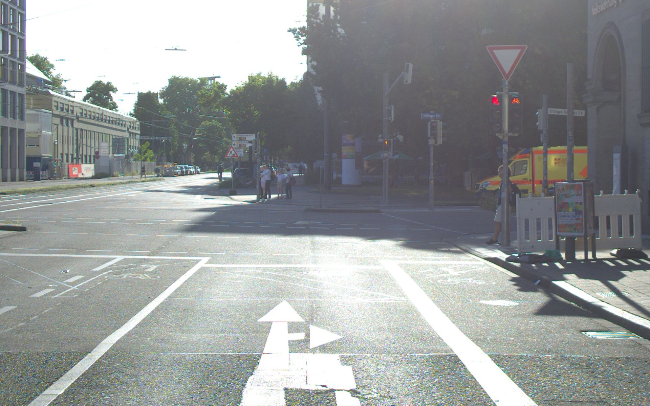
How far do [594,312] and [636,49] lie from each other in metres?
14.5

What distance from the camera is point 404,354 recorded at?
9.88 m

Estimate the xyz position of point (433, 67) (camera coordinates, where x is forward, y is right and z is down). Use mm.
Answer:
(58291, 5556, -6577)

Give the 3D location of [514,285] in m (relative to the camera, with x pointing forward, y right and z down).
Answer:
(16.44, 2.72, 1.22)

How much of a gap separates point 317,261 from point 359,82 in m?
42.4

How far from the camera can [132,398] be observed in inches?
308

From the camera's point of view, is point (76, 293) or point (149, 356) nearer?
point (149, 356)

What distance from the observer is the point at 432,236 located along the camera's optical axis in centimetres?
2897

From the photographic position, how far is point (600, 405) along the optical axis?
7888 mm

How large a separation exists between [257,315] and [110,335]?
7.27ft

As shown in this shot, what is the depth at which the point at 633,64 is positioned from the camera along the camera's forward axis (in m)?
26.5

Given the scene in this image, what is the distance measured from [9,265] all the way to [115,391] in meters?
10.5

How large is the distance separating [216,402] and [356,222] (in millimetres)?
26356

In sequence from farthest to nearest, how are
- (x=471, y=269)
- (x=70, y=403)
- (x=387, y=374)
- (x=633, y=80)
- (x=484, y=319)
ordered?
(x=633, y=80), (x=471, y=269), (x=484, y=319), (x=387, y=374), (x=70, y=403)

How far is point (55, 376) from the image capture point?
8.47 m

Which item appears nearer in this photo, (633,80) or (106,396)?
(106,396)

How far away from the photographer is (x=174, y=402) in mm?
7680

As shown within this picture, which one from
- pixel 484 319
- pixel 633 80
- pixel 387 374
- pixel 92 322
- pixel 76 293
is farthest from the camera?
pixel 633 80

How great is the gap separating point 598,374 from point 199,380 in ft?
10.3

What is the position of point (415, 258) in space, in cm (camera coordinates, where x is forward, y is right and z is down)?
(2139, 171, 109)

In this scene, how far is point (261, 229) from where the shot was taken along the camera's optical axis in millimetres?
29702

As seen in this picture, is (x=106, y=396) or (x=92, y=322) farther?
(x=92, y=322)

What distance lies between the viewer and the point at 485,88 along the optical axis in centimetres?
5857
